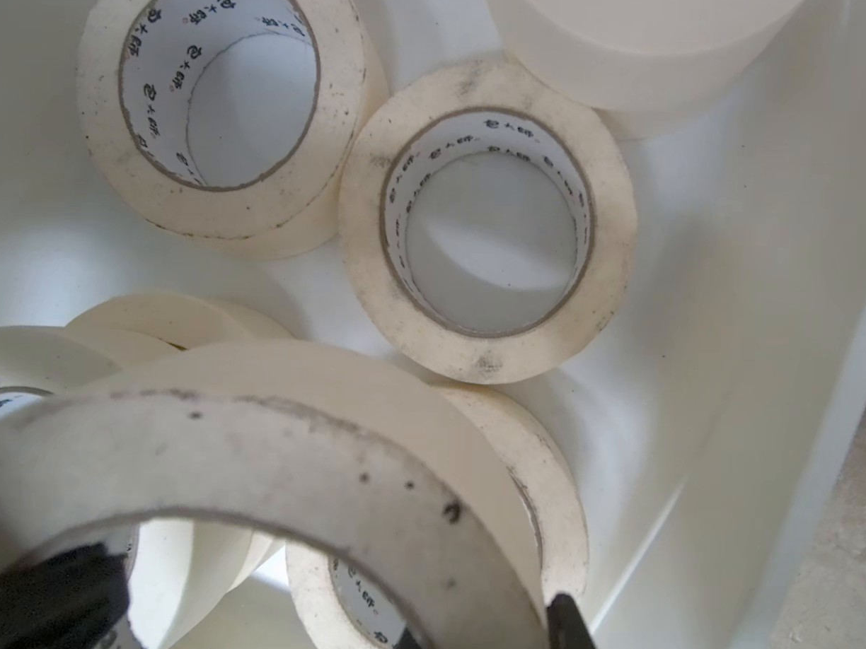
**Question:** To slide the cream masking-tape roll seen at [638, 31] horizontally in the image until it touches the art tape roll seen at [477, 108], which way does the cream masking-tape roll seen at [638, 31] move, left or right?
[1] left
[2] right
**Answer:** [1] left

**Question:** Left or right: which direction should I push the cream masking-tape roll seen at [638, 31] to close its gap with the photo's centre line?
[1] left
[2] right
**Answer:** [1] left

